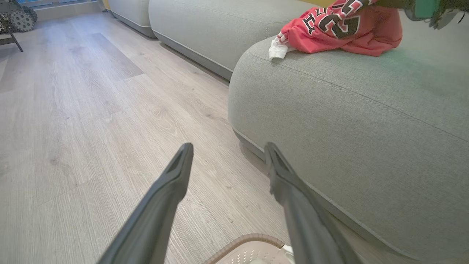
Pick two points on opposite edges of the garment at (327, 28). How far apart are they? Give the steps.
Actual span ≈ 21.9 cm
Endpoints: (281, 29), (401, 27)
Span in the image = sqrt((401 - 281)^2 + (29 - 27)^2) = 120 px
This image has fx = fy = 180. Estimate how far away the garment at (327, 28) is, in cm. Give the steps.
Distance = focal length * actual span / span in the image = 180 * 21.9 / 120 = 32.8 cm
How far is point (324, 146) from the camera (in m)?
0.328
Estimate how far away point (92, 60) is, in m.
1.200
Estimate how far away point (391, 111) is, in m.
0.255
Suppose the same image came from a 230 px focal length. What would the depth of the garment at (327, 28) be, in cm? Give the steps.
Distance = focal length * actual span / span in the image = 230 * 21.9 / 120 = 42.0 cm
